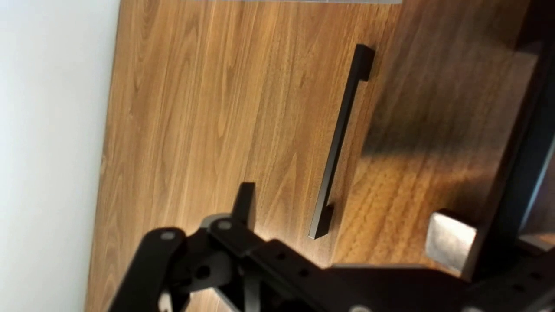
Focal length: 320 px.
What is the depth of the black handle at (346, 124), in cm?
35.1
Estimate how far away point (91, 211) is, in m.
0.70
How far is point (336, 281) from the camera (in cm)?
7.9
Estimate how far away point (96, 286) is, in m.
0.72
